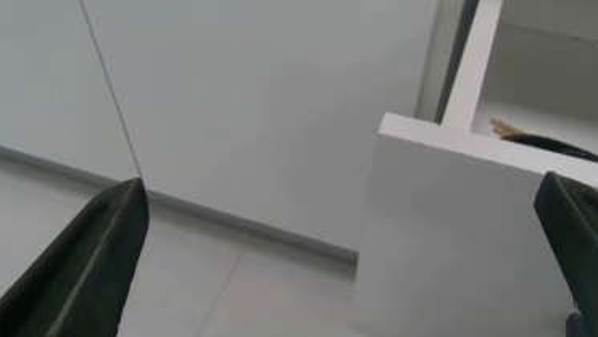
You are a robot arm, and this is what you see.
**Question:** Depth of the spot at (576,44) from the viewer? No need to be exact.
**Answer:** 63 cm.

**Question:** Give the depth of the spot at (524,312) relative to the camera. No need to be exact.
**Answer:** 31 cm.

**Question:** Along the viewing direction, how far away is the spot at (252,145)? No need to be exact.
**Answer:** 66 cm.

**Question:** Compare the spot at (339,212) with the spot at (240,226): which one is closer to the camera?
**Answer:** The spot at (339,212).

